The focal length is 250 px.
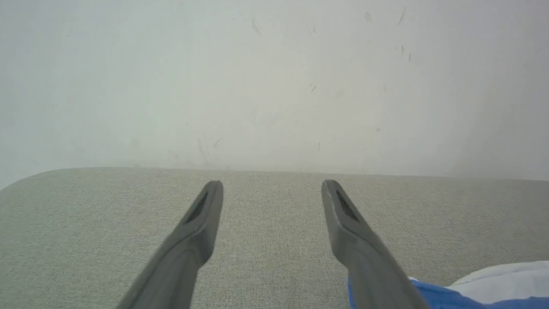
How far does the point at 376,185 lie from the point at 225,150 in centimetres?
33.3

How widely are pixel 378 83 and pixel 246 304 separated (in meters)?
0.463

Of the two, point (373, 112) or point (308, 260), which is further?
point (373, 112)

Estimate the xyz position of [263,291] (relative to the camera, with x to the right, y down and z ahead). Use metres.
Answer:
(-0.010, 0.121, 0.224)

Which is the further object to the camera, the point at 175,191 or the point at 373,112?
the point at 373,112

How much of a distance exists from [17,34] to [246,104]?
456 millimetres

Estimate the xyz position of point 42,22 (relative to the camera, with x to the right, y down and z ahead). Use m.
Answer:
(-0.433, -0.246, 0.456)

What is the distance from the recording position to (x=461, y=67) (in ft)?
1.602

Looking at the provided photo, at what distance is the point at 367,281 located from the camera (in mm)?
63

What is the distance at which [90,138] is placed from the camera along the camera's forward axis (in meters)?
0.568

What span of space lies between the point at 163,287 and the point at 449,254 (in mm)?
309

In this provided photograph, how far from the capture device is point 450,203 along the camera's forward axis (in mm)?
366

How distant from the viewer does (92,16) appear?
1.483 ft

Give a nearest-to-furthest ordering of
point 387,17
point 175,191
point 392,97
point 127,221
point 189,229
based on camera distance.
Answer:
point 189,229, point 127,221, point 175,191, point 387,17, point 392,97

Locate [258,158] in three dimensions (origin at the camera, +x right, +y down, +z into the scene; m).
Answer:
(-0.038, 0.009, 0.590)

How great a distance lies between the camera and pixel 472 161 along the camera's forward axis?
1.946ft

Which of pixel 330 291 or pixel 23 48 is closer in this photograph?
pixel 330 291

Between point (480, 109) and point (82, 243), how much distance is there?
2.409 feet

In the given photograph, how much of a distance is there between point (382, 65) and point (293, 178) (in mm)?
290

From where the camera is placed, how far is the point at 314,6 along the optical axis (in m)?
0.442

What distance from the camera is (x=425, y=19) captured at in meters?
0.449

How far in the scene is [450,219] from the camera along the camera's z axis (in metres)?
0.328

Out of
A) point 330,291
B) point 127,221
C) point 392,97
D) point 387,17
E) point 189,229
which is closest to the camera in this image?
point 189,229
